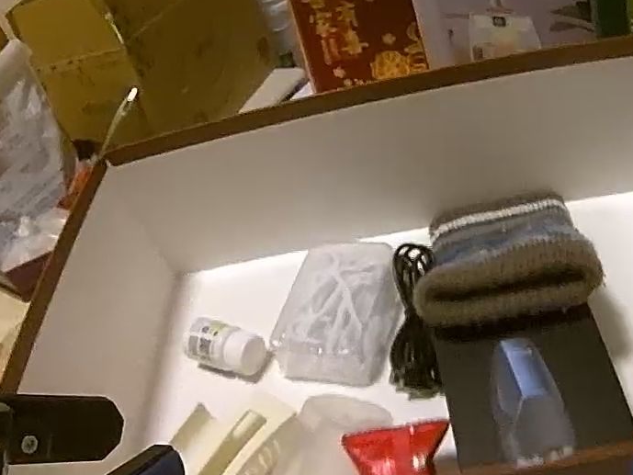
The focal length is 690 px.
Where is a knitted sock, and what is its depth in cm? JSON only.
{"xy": [514, 259], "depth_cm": 32.3}
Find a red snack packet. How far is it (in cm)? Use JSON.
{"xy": [388, 454], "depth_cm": 30.9}
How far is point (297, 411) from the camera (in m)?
0.378
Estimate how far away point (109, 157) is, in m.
0.403
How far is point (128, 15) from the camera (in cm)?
99.5
